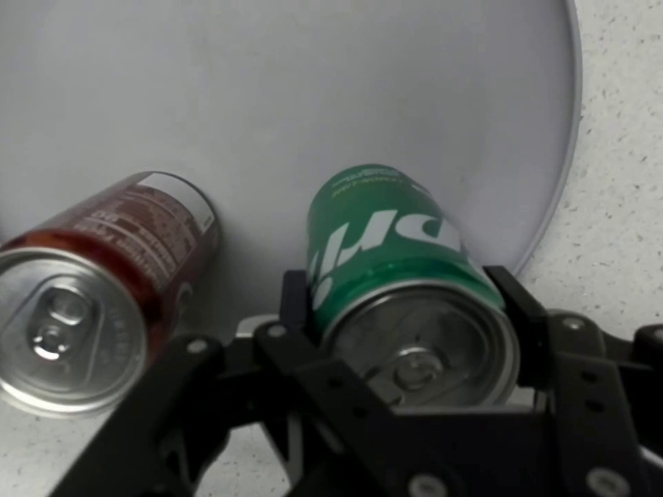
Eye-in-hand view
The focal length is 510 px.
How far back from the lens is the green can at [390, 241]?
It's roughly 14.4 cm from the lens.
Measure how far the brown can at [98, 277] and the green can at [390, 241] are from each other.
Just about 8.1 cm.
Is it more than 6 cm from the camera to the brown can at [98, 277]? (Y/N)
Y
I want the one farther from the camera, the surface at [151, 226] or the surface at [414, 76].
The surface at [414, 76], it's more distant.
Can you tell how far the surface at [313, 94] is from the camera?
The camera is 22.8 cm from the surface at [313, 94].
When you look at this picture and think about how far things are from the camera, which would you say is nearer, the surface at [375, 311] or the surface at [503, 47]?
The surface at [375, 311] is closest.
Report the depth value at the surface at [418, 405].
The camera is 14.4 cm from the surface at [418, 405].
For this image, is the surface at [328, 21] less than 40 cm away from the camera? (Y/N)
Y
